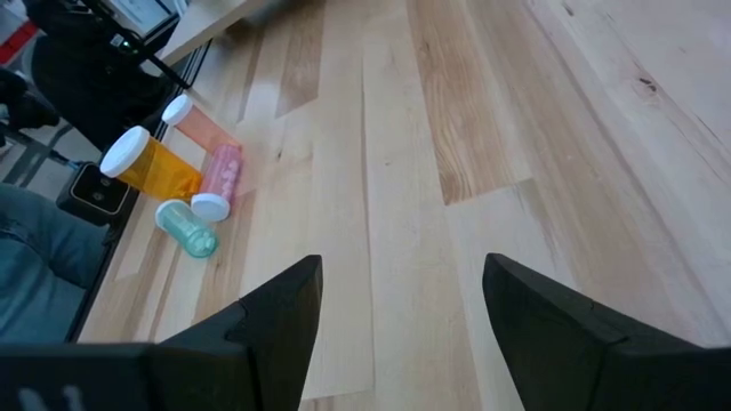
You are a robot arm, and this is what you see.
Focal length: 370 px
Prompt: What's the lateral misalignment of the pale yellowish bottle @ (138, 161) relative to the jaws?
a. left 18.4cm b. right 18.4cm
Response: a.

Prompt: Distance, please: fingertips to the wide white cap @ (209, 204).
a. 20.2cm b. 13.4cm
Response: a.

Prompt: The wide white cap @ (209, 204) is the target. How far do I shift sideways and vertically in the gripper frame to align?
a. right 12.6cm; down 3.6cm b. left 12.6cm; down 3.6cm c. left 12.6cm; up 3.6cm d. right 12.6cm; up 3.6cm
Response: b.

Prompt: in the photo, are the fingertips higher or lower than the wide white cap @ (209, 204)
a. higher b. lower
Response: b.

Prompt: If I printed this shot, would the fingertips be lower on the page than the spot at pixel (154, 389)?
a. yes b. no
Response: b.

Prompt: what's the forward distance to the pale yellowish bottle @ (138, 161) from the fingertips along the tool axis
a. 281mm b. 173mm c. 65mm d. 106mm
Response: b.

